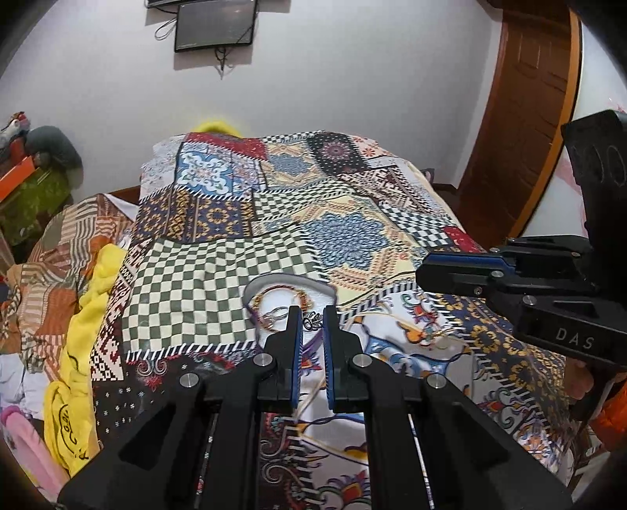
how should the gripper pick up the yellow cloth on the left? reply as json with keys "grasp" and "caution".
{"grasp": "pinch a raised fold of the cloth and lift slowly", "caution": "avoid catching the other fabric lying next to it"}
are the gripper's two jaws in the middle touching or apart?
they're apart, with a gap between them.
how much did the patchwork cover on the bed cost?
i can't tell what it cost from a photo.
I want the one farther from the camera, the bright patchwork blanket at pixel column 313, row 235 or the surface at column 509, row 147. Use a full sentence.
Of the bright patchwork blanket at pixel column 313, row 235 and the surface at column 509, row 147, the more remote from the camera is the surface at column 509, row 147.
Guess how far the surface at column 275, row 265 is from the lens. Use a full sentence.
From the viewpoint of this photo, the surface at column 275, row 265 is 311 mm away.
